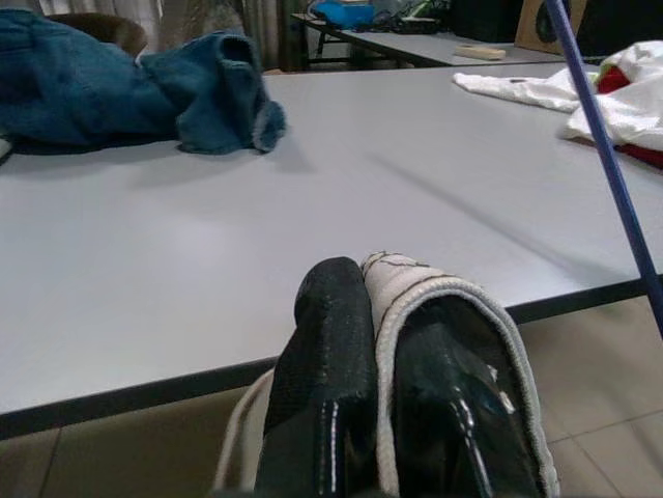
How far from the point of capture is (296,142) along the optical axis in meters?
0.467

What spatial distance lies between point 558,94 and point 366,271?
646 mm

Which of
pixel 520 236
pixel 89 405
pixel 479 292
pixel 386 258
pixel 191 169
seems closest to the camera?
pixel 479 292

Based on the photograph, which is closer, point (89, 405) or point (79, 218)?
point (89, 405)

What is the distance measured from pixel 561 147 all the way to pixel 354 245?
0.319 meters

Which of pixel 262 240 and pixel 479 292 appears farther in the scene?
pixel 262 240

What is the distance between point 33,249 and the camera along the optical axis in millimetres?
282

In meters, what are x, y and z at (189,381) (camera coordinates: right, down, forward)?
(-0.069, 0.063, 0.198)

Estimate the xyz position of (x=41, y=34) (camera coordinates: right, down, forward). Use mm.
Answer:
(-274, -200, 393)

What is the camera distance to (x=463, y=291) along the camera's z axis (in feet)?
0.230

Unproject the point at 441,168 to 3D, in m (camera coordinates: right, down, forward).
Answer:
(0.105, -0.078, 0.412)

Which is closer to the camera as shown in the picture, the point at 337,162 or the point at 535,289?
the point at 535,289

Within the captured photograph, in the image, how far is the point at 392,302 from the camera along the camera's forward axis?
0.069 m

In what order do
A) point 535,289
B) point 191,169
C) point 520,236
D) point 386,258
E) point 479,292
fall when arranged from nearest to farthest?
1. point 479,292
2. point 386,258
3. point 535,289
4. point 520,236
5. point 191,169

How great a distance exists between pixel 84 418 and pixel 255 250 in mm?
137

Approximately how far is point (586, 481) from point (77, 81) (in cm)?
104.0

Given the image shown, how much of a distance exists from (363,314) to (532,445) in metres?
0.034

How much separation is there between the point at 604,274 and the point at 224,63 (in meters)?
0.344

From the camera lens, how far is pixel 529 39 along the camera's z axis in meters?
1.089

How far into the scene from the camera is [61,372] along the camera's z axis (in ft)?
0.647

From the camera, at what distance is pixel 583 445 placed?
0.875m

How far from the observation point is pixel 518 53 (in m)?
1.045

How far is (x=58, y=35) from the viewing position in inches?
16.12
